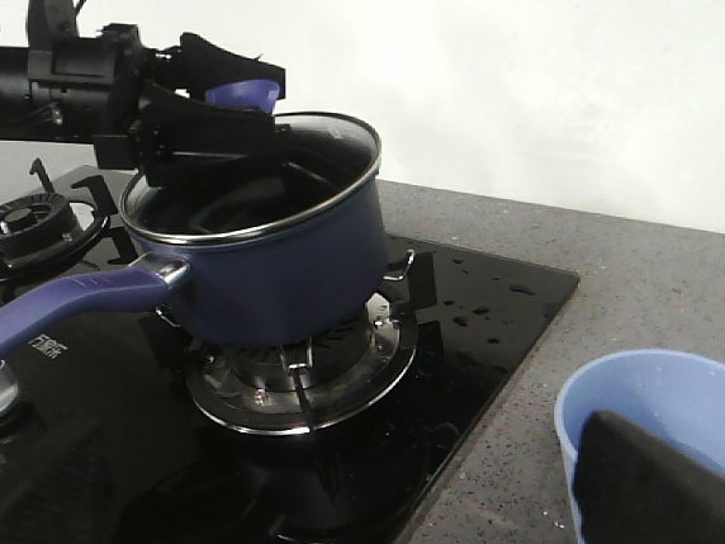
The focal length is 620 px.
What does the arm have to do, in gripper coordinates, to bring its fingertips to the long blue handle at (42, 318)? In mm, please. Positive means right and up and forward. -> [-137, -40, 163]
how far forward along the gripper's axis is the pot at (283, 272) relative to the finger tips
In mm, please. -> 226
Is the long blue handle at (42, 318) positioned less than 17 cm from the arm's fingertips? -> no
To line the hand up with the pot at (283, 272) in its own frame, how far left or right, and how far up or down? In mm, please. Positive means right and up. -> [-34, -39]
